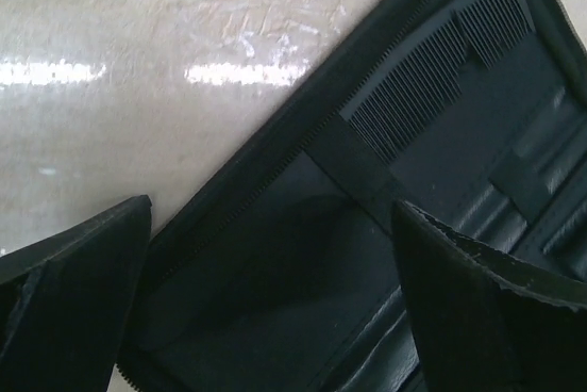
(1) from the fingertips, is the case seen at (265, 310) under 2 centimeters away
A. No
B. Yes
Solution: A
